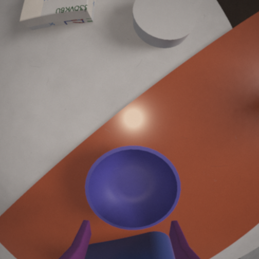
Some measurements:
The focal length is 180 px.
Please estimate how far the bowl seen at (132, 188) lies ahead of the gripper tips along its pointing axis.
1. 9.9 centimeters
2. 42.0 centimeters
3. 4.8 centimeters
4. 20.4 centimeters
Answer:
3
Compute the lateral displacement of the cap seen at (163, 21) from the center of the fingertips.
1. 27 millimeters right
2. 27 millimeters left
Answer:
1
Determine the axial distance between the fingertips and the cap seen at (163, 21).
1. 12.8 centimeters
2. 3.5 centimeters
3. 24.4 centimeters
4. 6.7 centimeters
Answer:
2
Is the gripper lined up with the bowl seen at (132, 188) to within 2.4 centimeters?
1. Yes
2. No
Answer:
1
